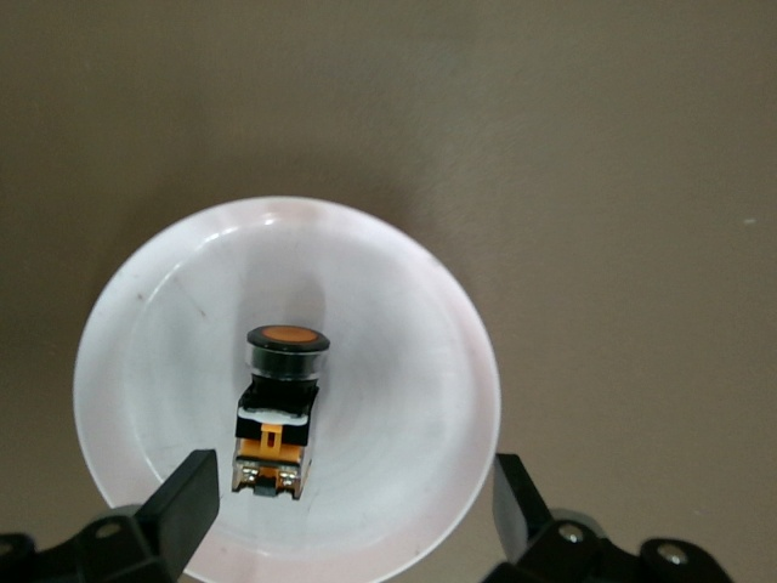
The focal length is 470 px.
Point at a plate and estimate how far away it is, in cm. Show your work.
Location: (401, 352)
Edges: (73, 389), (500, 389)
Size in pixels = 500 − 73 = 427 px
Actual size ≈ 18.5 cm
Distance from the camera = focal length × actual size ÷ size in pixels = 470 × 18.5 ÷ 427 = 20.4 cm
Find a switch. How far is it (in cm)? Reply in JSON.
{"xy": [279, 407], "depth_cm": 18.7}
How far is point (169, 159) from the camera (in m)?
0.205
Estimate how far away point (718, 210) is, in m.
0.213
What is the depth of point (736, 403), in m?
0.230
